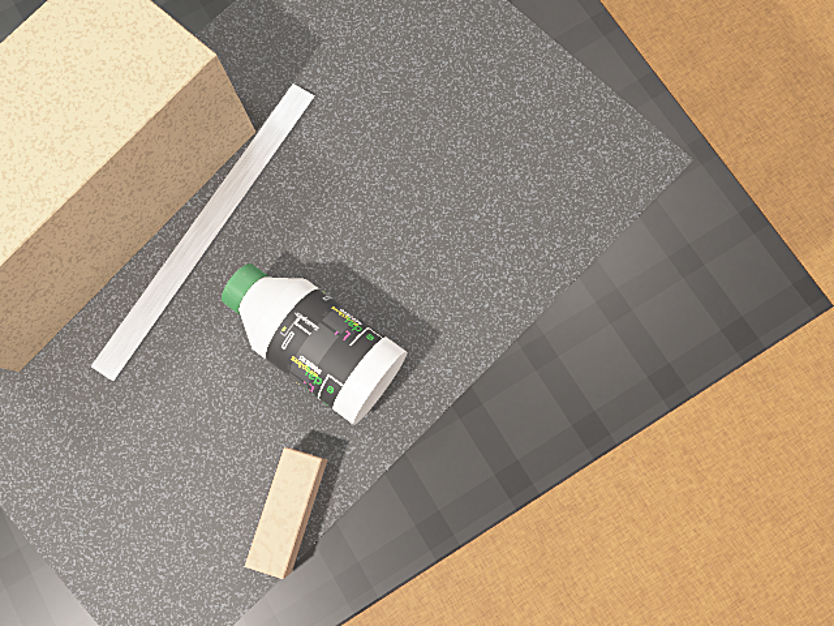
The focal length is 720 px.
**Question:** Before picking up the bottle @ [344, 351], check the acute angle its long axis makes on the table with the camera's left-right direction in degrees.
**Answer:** 36

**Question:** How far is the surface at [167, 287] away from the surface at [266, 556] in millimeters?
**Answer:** 184

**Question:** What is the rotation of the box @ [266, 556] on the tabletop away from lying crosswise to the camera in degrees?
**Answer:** 73

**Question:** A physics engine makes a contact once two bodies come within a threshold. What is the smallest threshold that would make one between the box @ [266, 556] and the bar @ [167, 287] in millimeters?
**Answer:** 120

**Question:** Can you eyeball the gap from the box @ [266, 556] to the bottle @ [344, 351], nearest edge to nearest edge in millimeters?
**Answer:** 27

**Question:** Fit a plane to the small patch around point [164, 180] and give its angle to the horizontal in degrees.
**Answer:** 90

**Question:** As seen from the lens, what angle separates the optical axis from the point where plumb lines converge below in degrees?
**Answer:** 12

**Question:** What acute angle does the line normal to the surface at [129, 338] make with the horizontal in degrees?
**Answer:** 90

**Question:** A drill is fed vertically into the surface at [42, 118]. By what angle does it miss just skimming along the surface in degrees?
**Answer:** 90

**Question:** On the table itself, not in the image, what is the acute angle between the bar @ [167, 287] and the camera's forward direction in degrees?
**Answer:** 36

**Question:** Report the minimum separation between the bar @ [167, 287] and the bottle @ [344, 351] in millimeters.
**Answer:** 40

